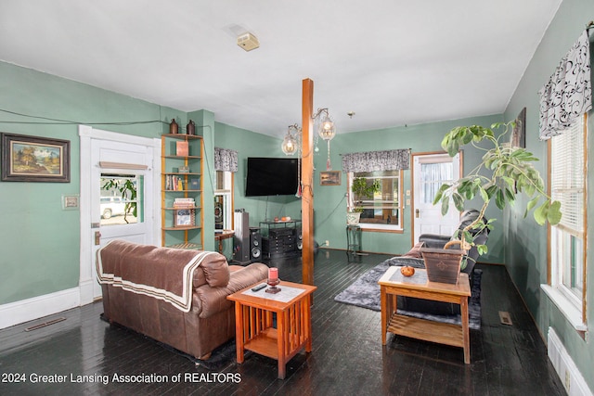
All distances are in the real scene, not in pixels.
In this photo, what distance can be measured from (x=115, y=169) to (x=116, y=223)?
2.40 feet

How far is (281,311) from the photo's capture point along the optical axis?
6.63 feet

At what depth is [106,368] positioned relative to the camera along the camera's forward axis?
2229 mm

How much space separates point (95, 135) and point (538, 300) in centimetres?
521

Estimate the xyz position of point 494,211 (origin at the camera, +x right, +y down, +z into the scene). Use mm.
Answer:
(3522, 249, 5227)

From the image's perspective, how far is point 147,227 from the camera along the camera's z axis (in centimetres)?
435

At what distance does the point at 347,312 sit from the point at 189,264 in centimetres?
187

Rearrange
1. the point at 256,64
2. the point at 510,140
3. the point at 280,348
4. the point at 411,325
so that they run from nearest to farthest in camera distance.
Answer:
the point at 280,348 → the point at 411,325 → the point at 256,64 → the point at 510,140

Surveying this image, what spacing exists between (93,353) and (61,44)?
9.11ft

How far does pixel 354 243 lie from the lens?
6.17 m

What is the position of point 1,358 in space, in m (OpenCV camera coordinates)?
(-2.42, 1.31, 2.39)

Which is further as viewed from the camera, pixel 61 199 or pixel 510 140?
pixel 510 140

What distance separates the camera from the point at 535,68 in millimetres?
2852

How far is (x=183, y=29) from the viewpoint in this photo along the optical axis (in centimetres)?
248

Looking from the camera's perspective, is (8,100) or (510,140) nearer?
(8,100)

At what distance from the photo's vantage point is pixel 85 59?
3.00m

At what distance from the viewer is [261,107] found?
4.66 metres

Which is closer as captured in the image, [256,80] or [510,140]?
[256,80]

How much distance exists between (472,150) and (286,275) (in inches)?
161

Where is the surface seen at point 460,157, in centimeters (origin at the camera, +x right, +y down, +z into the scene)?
(307, -77, 549)

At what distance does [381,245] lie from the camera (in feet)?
20.3

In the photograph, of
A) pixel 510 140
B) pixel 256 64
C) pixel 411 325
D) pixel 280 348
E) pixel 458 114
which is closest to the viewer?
pixel 280 348

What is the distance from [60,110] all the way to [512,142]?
218 inches
